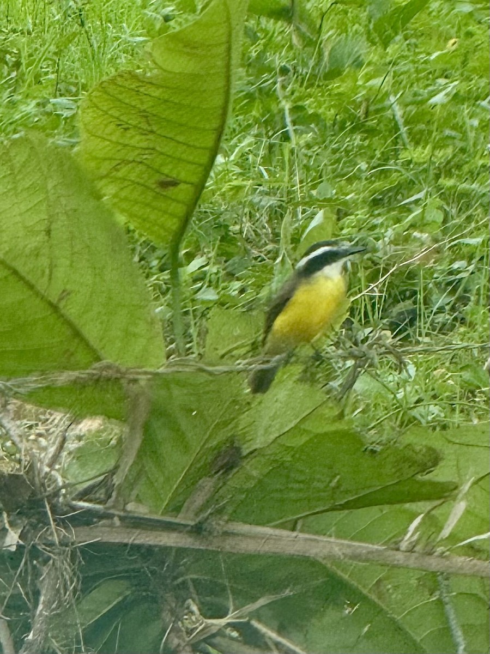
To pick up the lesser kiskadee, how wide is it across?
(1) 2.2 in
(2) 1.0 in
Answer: 1
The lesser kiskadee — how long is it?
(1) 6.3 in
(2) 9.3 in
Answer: 1
